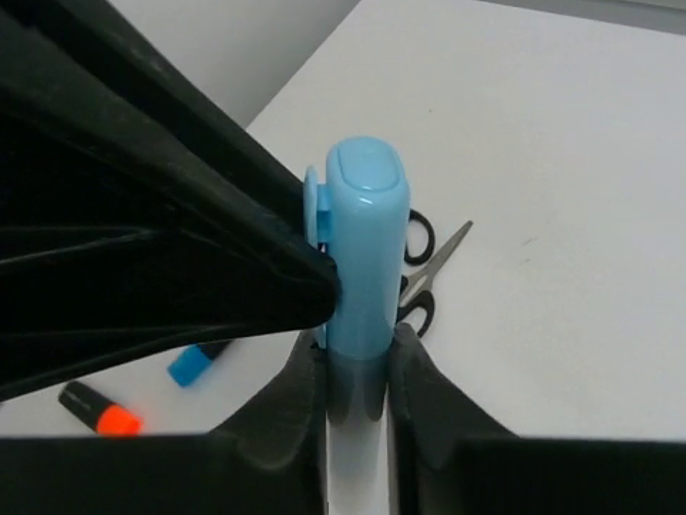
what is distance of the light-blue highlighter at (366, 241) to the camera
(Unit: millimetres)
From where the picture was taken, the light-blue highlighter at (366, 241) is about 98 millimeters away.
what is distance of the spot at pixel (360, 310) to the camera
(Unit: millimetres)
From where the picture was taken, the spot at pixel (360, 310) is about 109 millimeters away.
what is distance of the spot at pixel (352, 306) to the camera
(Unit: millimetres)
From where the picture was taken, the spot at pixel (352, 306) is about 108 millimeters away.
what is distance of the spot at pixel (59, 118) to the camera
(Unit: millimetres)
From where the picture was taken, the spot at pixel (59, 118) is about 67 millimeters away.
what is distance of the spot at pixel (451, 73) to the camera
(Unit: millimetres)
From where the picture was taken, the spot at pixel (451, 73) is about 520 millimeters away.
